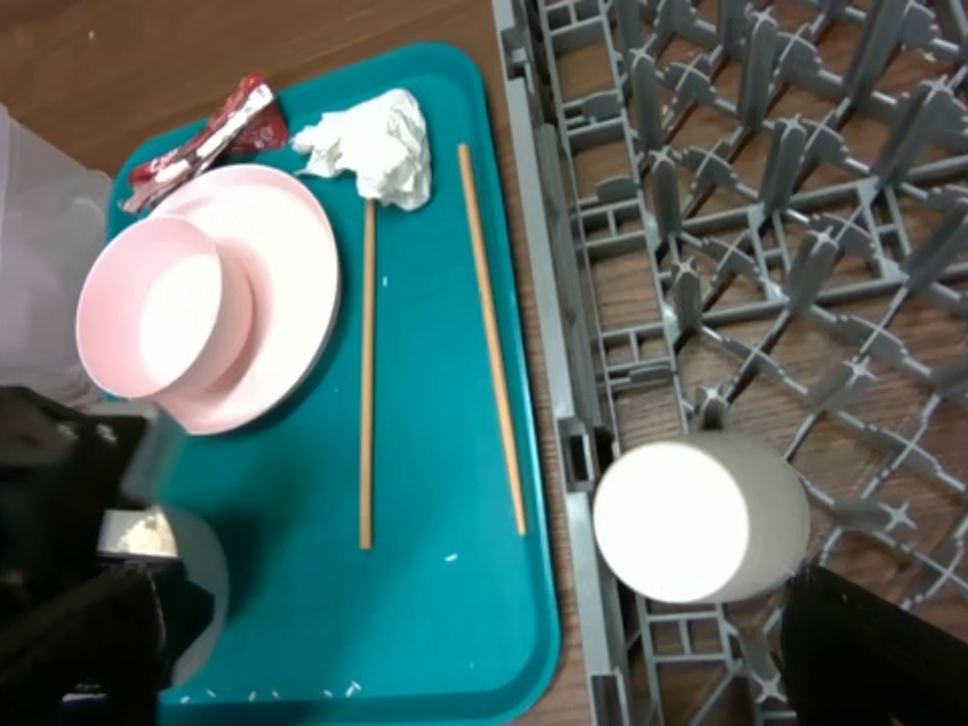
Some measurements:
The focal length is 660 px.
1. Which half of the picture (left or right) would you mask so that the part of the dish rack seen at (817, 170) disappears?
right
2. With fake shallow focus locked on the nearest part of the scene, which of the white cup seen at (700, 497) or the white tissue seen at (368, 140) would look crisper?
the white cup
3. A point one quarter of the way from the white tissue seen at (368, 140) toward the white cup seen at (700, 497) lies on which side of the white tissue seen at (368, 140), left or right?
right
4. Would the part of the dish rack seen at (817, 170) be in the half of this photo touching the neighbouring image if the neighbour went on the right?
yes
